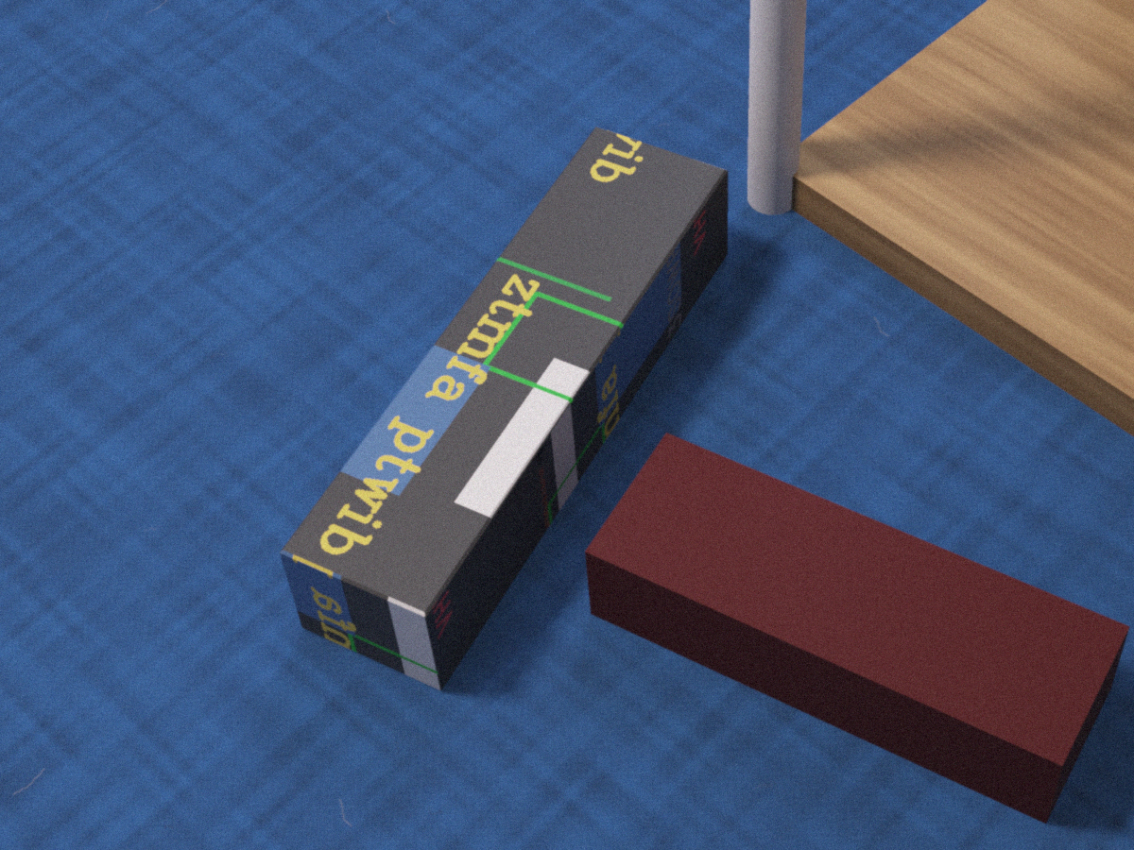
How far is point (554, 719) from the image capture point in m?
0.534

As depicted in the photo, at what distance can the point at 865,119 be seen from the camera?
2.115ft

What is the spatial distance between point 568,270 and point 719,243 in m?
0.062

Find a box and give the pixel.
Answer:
(508, 408)

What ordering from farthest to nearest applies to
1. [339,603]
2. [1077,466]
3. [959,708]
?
[1077,466] > [339,603] > [959,708]

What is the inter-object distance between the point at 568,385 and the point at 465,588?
65 mm

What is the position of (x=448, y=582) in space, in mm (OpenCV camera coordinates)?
(-31, 40, 517)

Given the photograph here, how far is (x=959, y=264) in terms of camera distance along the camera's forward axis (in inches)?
23.78

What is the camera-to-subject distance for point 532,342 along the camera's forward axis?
565mm

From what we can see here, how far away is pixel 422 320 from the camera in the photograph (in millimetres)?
623

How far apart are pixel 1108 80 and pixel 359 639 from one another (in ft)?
1.002

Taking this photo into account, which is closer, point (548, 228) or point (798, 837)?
point (798, 837)

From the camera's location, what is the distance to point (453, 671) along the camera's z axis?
543 mm

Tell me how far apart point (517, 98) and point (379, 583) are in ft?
0.741

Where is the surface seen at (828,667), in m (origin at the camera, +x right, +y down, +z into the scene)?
(0.066, 0.061, 0.507)

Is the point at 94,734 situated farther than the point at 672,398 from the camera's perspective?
No

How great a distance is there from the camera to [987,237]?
0.610 meters

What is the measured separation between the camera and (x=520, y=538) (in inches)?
21.78
